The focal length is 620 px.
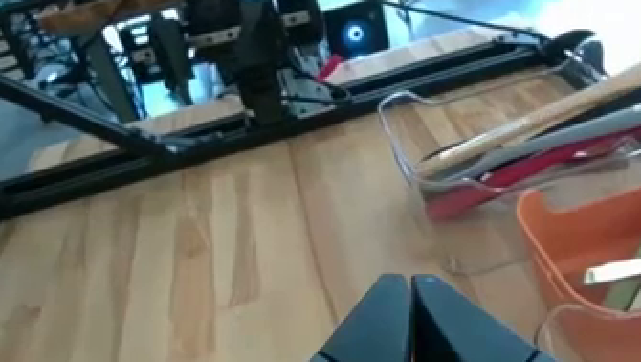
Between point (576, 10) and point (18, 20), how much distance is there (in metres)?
2.376

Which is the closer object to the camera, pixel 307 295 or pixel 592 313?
pixel 592 313

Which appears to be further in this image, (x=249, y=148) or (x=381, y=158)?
(x=249, y=148)

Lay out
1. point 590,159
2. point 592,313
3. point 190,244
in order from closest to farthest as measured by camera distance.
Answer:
point 592,313, point 590,159, point 190,244

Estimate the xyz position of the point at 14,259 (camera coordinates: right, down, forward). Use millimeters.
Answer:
(-339, 88, 713)

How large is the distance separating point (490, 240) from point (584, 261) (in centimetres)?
9.1

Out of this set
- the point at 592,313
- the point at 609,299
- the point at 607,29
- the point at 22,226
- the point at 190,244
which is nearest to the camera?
the point at 592,313

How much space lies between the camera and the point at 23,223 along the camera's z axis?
77.5 centimetres

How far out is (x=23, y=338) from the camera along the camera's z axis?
0.592 meters

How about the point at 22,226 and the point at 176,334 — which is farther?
the point at 22,226

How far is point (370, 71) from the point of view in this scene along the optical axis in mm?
876

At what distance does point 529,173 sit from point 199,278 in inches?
12.61

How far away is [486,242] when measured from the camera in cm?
54.7

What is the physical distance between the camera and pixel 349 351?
0.246 ft

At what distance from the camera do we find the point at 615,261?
473 mm

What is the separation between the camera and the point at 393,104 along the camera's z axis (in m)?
0.804

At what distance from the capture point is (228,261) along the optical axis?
0.615 metres

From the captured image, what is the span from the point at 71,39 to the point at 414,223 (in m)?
1.374

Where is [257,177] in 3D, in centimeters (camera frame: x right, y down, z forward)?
(-7.2, -0.4, 73.7)

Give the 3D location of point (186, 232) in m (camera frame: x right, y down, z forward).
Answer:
(-0.141, 0.055, 0.675)

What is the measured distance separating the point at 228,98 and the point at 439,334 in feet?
2.881

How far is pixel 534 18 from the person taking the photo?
9.782ft

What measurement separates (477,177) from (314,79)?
32.0cm
